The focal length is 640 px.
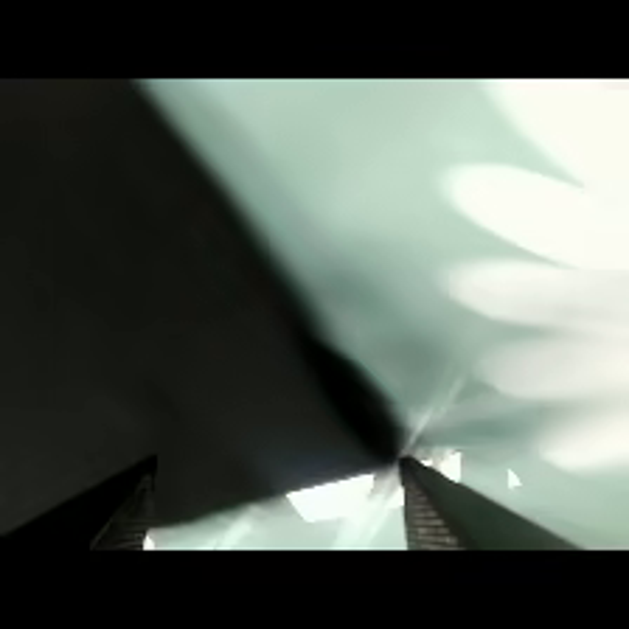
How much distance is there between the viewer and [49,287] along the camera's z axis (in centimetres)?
21.9

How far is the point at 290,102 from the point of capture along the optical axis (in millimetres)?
144

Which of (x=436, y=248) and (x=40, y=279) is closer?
(x=436, y=248)

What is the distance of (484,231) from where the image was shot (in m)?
0.138

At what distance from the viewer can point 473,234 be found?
0.140 meters

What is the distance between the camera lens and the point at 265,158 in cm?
15.5

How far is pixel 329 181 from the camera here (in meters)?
0.150

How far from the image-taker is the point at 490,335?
0.153 meters

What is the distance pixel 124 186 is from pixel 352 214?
68mm

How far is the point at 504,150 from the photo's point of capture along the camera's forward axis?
0.415 ft

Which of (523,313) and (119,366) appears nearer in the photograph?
(523,313)

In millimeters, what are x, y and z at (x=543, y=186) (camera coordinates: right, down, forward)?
(53, -32, 127)

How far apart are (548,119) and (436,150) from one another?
22mm

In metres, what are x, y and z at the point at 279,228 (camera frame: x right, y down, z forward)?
(0.002, -0.031, 0.165)

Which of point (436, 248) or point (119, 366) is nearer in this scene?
point (436, 248)

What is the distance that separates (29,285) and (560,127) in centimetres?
17.3

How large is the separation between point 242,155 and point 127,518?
0.315 ft

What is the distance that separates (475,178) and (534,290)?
28 millimetres

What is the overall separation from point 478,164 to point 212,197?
7.0 cm

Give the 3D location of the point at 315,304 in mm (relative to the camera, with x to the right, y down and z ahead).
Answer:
(12, -12, 174)

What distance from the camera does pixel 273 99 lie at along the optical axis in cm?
14.5
